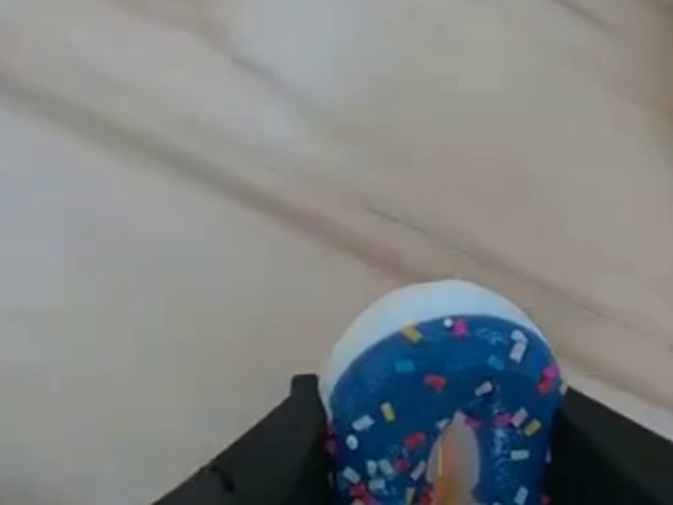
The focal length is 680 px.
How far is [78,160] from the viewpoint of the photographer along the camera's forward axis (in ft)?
0.43

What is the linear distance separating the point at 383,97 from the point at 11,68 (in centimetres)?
6.9

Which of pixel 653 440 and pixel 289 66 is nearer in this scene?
pixel 653 440

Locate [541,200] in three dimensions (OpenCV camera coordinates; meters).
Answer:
(0.040, -0.010, 0.133)

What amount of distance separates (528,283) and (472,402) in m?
0.05

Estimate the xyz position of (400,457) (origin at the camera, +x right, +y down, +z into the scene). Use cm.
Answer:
(0.8, 2.6, 8.6)

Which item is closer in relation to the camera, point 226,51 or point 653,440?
point 653,440

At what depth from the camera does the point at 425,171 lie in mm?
133

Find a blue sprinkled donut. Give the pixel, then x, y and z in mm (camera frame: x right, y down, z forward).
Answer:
(440, 472), at (14, 29, 89)

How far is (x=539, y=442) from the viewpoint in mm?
89

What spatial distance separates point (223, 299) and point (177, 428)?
2.7 centimetres

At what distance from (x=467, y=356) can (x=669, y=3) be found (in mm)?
91

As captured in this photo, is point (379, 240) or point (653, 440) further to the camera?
point (379, 240)

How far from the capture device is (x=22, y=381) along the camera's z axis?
133mm

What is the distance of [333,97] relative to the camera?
132mm

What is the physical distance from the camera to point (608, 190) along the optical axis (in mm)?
134

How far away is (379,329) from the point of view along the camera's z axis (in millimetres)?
90

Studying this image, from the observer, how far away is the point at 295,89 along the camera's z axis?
0.13m
